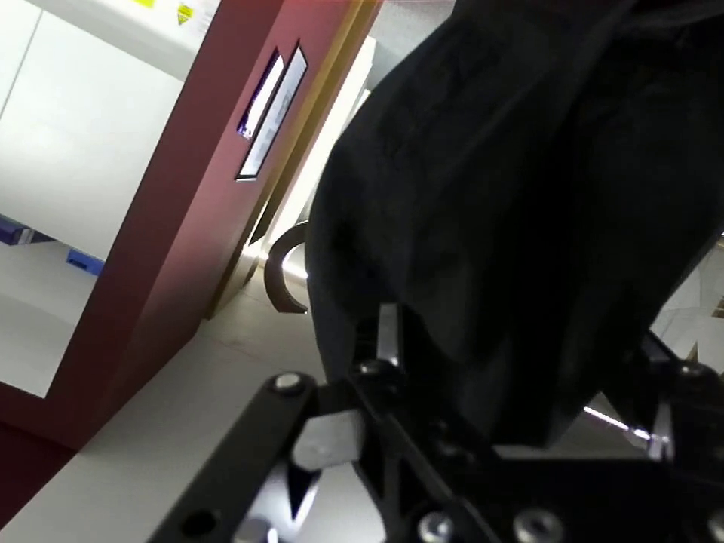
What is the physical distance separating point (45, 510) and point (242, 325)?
6.568 feet

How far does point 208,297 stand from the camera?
3.012 m

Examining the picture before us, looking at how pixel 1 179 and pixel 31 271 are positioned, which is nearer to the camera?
pixel 1 179

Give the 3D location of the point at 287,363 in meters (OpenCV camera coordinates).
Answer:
(-0.472, 0.595, 3.363)

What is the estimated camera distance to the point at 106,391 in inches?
74.91

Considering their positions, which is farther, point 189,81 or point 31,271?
point 31,271

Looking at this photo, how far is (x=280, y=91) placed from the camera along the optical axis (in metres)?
2.189

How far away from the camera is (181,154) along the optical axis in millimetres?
1728

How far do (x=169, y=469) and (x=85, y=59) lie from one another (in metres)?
1.543

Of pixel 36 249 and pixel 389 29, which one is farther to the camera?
pixel 389 29

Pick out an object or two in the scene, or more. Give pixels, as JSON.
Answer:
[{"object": "black hoodie", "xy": [540, 188]}]

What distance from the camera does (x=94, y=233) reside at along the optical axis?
2.044 m

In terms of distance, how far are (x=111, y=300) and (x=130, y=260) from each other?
0.511 ft

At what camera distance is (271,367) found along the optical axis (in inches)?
126.64

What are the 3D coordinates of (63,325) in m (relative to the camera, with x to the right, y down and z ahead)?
(-1.285, 0.234, 2.330)

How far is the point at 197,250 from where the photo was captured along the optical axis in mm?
2169

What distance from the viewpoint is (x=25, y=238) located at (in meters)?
2.067

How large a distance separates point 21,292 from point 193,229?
1.015 m
